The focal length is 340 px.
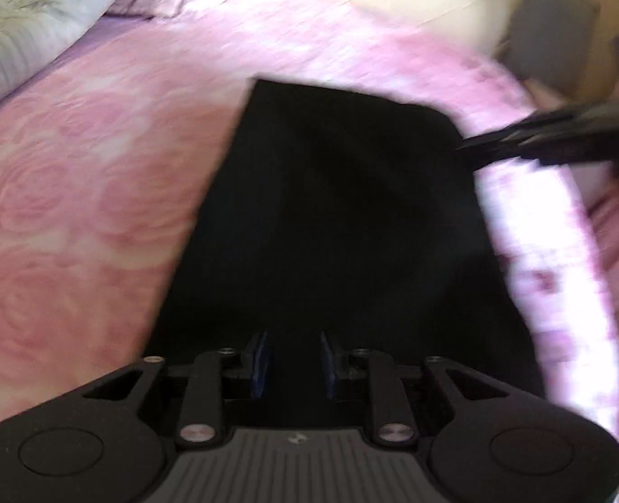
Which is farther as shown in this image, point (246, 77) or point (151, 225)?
point (246, 77)

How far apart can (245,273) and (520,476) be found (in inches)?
7.26

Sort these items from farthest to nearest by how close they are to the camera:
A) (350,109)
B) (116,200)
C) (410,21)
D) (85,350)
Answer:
(410,21) > (350,109) > (116,200) > (85,350)

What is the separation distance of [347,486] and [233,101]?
36.6 centimetres

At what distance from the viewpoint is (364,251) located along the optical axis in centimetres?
23.3

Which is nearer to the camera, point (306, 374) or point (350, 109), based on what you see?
point (306, 374)

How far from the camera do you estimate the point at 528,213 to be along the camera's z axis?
1.029 ft

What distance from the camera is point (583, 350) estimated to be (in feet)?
0.733

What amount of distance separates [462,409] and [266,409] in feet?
0.402

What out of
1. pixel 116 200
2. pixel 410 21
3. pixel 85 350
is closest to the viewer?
pixel 85 350

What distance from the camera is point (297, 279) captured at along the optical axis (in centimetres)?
21.0

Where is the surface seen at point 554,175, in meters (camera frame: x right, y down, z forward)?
(0.363, -0.116, 0.393)

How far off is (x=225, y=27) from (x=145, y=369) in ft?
1.960

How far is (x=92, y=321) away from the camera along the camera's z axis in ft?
0.607

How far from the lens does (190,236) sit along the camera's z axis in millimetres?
229

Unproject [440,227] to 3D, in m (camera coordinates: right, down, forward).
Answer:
(0.107, -0.021, 0.261)

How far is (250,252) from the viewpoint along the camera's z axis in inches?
8.54

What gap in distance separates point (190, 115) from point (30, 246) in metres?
0.204

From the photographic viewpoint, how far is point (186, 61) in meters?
0.391

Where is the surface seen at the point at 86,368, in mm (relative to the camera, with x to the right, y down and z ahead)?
(-139, 72, 167)

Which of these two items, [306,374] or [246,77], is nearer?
[306,374]

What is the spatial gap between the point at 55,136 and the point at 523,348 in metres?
0.484

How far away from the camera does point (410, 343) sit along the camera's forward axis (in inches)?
7.81
